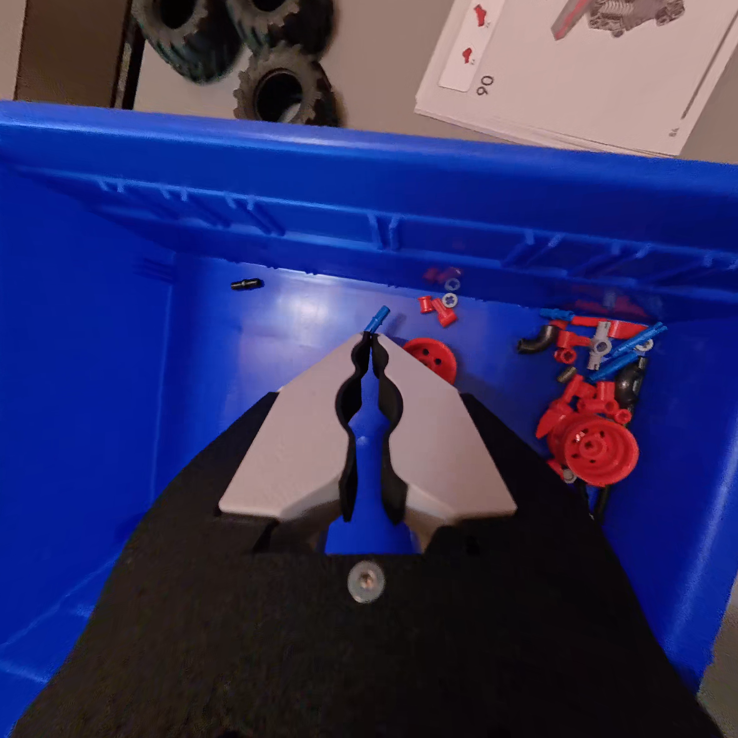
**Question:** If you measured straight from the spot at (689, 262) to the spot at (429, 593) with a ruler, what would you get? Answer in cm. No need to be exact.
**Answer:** Roughly 11 cm.

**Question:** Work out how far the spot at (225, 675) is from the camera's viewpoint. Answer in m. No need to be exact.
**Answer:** About 0.04 m from the camera.

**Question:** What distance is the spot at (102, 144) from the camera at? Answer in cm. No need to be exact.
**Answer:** Close to 8 cm.

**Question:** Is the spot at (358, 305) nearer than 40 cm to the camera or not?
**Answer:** Yes

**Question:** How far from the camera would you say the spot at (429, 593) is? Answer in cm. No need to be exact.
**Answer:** I'd estimate 5 cm.

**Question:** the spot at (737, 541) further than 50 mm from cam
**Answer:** Yes

